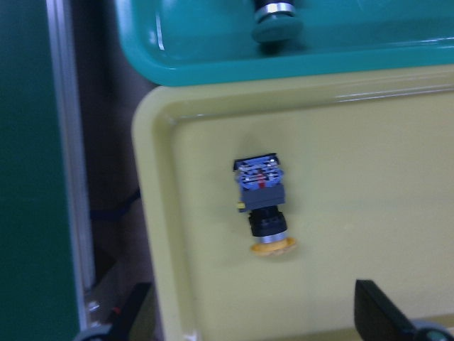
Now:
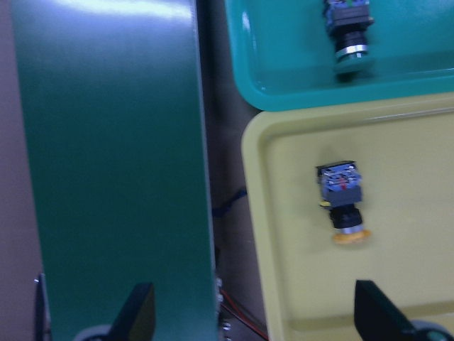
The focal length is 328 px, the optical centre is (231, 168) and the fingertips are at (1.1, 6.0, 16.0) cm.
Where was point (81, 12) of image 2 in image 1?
out of view
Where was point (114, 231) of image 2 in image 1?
out of view
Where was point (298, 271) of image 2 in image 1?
[212, 287]
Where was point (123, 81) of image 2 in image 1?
out of view
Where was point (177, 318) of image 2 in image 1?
out of view
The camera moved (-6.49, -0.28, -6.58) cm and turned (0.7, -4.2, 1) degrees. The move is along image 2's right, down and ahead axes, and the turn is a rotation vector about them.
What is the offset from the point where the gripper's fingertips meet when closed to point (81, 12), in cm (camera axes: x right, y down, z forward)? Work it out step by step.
Match in image 1: out of view, so can't triangulate
Estimated depth ≈ 26.0 cm
Right of the camera = (x - centre x) * depth / focal length = (81 - 231) * 26.0 / 328 = -11.9 cm
Down from the camera = (y - centre y) * depth / focal length = (12 - 168) * 26.0 / 328 = -12.4 cm
Offset = (right, down, depth) - fingertips = (-11.9, -12.4, 26.0) - (1.1, 6.0, 16.0) = (-13.0, -18.4, 10.0) cm
Would closing now pinch that exact spot? no
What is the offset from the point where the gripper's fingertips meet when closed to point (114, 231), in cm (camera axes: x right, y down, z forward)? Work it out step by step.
Match in image 1: out of view, so can't triangulate
Estimated depth ≈ 27.8 cm
Right of the camera = (x - centre x) * depth / focal length = (114 - 231) * 27.8 / 328 = -9.9 cm
Down from the camera = (y - centre y) * depth / focal length = (231 - 168) * 27.8 / 328 = 5.3 cm
Offset = (right, down, depth) - fingertips = (-9.9, 5.3, 27.8) - (1.1, 6.0, 16.0) = (-11.0, -0.7, 11.8) cm
Would closing now pinch that exact spot? no
